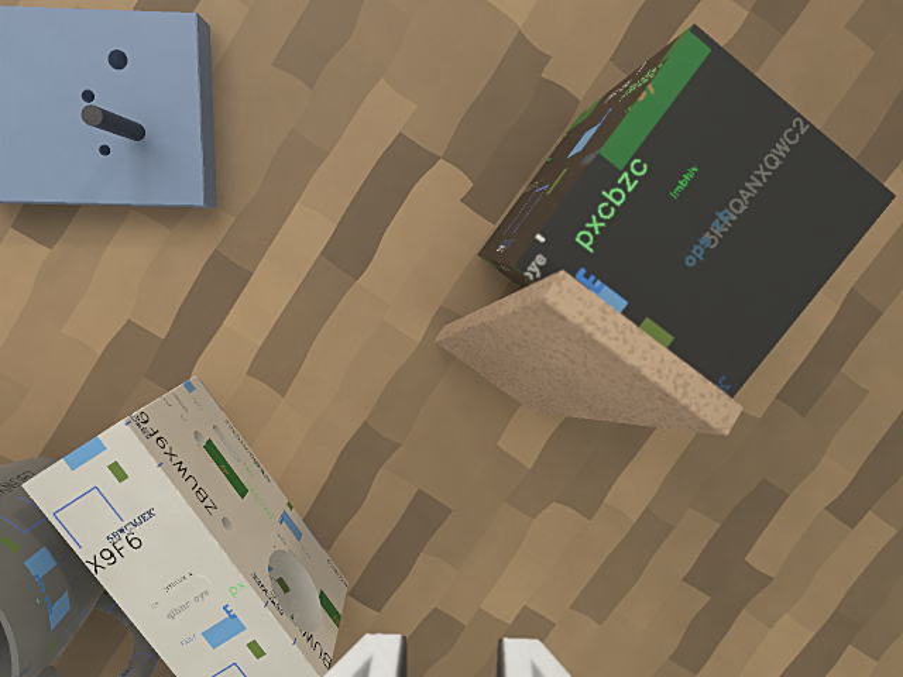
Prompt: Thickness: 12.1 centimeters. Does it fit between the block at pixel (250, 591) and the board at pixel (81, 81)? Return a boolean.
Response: false

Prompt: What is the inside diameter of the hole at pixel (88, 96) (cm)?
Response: 0.5

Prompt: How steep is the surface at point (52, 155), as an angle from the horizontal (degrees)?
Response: 0

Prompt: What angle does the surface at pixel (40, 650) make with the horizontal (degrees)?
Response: 89

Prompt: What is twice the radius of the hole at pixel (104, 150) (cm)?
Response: 0.4

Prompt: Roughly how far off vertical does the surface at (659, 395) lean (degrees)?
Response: 18

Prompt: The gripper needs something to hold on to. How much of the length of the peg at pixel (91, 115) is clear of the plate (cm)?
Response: 3.2

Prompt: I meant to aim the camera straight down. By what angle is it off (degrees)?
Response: 9

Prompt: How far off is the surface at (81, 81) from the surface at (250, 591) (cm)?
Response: 19.6

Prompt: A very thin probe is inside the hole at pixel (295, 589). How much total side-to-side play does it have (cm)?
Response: 3.3

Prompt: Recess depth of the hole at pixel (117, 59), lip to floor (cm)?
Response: 0.9

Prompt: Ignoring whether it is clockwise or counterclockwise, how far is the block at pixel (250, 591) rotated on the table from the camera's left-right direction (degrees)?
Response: 58

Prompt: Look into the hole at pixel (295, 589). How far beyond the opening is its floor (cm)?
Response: 1.3

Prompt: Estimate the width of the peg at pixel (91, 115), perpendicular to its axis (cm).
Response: 0.7

